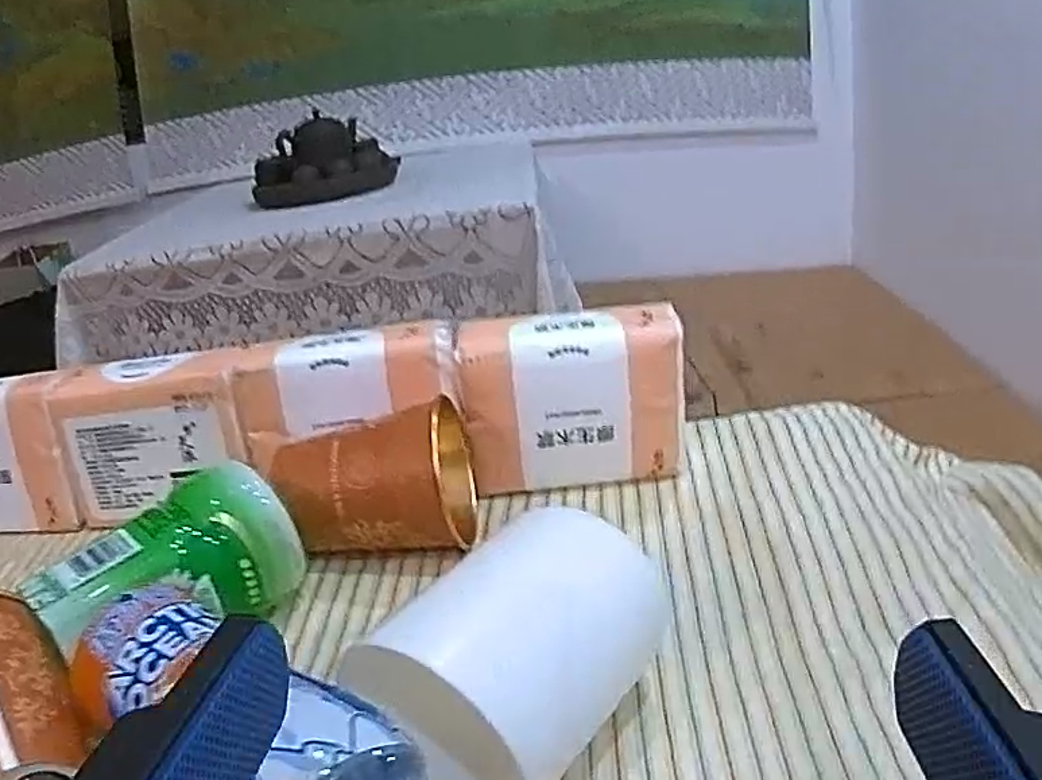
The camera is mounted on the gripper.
[request] If you faced the camera, which of your ears, left or right, would be farther from the green bottle located at [220, 539]?
[reply] left
[request] In a horizontally flipped copy of this photo, which side would the green bottle located at [220, 539] be on compared with the white cup, right or left?
[reply] right
